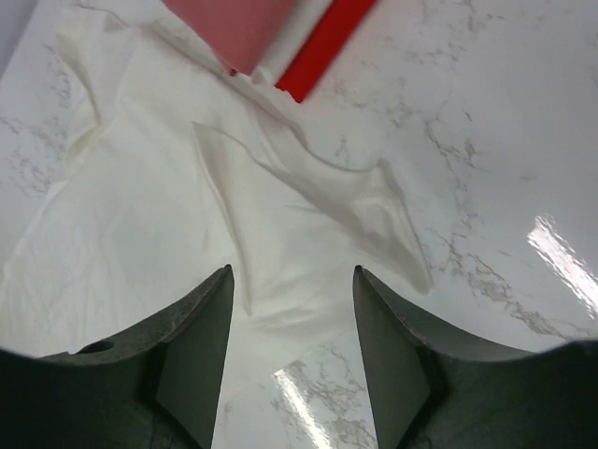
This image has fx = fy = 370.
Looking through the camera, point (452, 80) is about 0.248 meters away.
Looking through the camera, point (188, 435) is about 0.088 meters away.
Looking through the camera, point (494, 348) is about 0.072 meters away.
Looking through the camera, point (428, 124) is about 0.257 meters away.
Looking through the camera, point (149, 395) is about 0.066 meters away.
